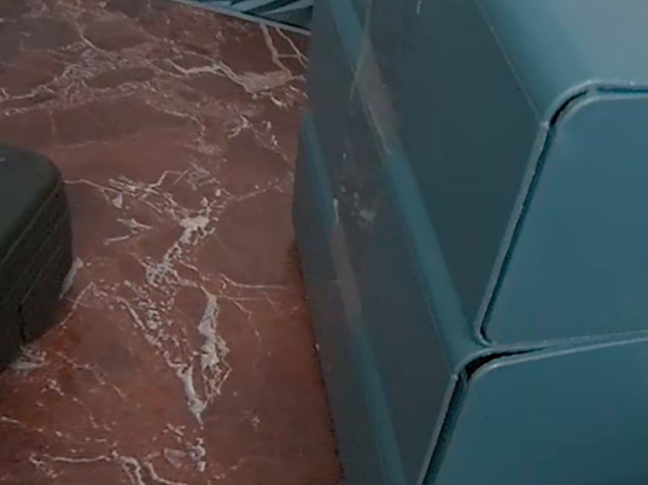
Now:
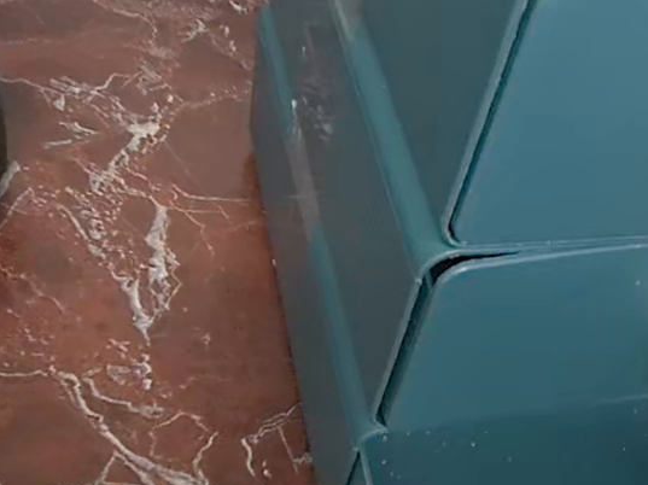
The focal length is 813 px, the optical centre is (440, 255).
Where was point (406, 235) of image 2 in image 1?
[442, 334]
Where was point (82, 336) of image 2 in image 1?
[142, 421]
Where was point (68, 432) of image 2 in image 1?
out of view
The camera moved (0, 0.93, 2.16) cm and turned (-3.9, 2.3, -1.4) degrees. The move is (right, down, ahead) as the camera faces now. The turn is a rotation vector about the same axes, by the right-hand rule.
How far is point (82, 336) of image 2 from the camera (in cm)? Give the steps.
Match in image 1: (142, 421)
Lens distortion: small, but non-square pixels can throw off triangulation
Depth by eye ≈ 31.5 cm
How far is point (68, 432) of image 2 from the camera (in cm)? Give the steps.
Match in image 1: out of view, so can't triangulate
Depth by eye ≈ 29.1 cm
